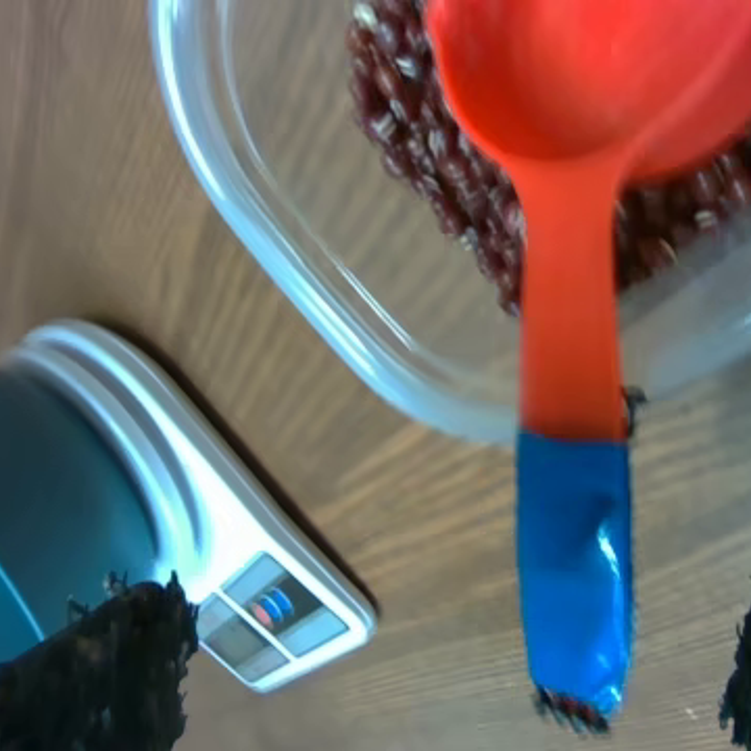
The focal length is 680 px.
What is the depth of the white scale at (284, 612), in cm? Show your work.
True span ≈ 21.3 cm
Edges: (30, 337), (321, 664)
Apparent span = √((321 - 30)² + (664 - 337)²) = 438 px
Distance from the camera = focal length · true span / apparent span = 680 · 21.3 / 438 = 33.1 cm
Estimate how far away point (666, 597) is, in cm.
22.2
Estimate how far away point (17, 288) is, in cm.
36.7
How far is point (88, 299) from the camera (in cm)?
33.1
